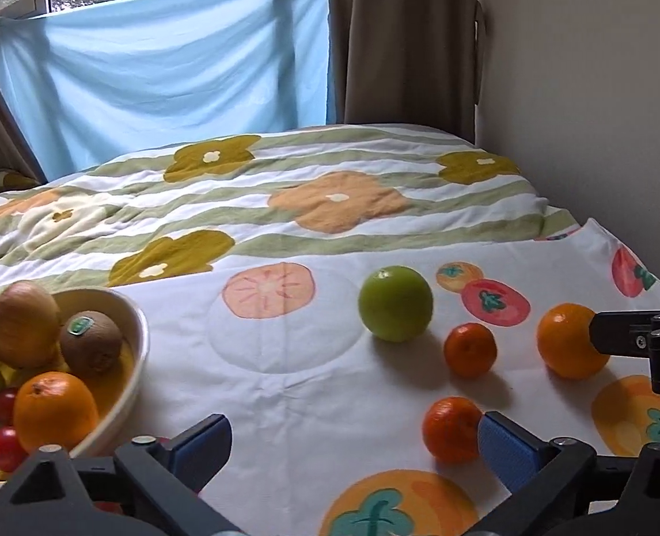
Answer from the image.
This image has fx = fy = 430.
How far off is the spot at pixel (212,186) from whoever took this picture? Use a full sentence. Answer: The estimated depth of the spot at pixel (212,186) from the camera is 102 centimetres.
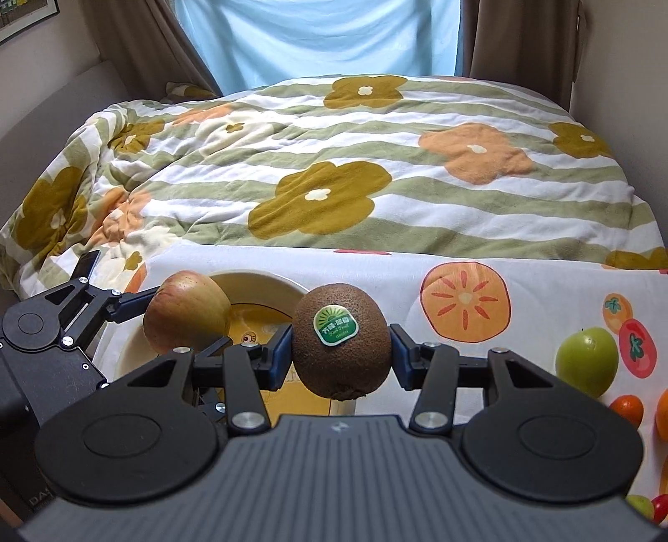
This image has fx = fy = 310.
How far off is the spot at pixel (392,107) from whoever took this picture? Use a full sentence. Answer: The estimated depth of the spot at pixel (392,107) from the camera is 85 centimetres.
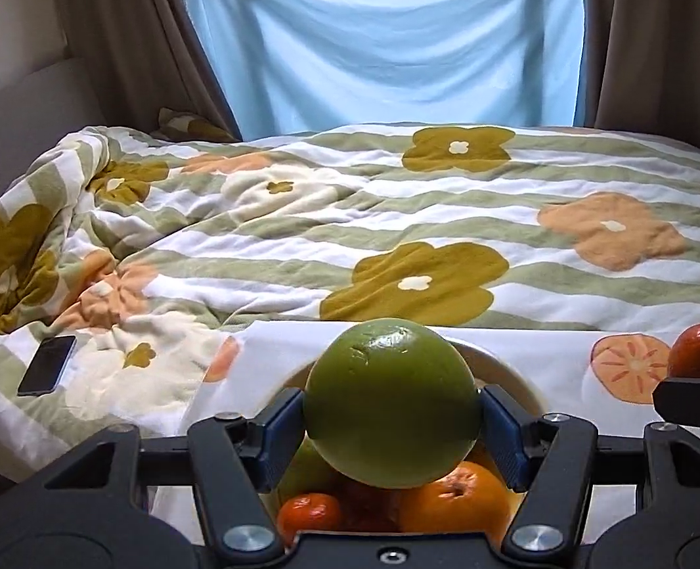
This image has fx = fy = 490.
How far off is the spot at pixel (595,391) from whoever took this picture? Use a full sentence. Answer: The estimated depth of the spot at pixel (595,391) from the camera is 33 centimetres.
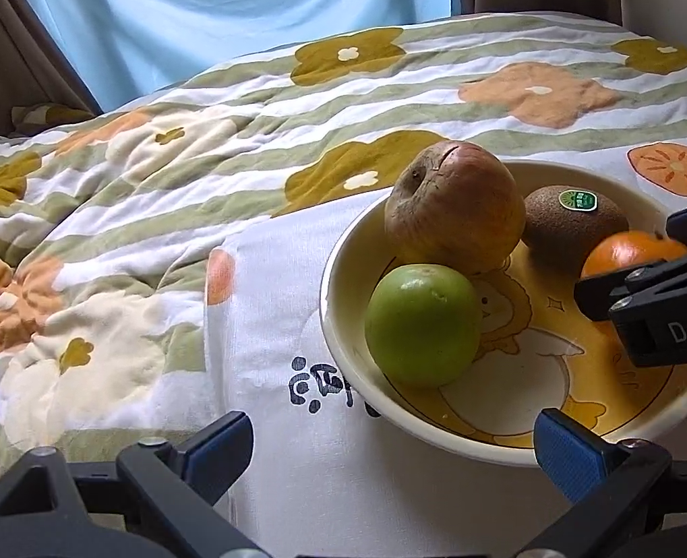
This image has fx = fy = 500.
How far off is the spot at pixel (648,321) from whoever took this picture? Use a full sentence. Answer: The estimated depth of the spot at pixel (648,321) from the camera is 11 centimetres.
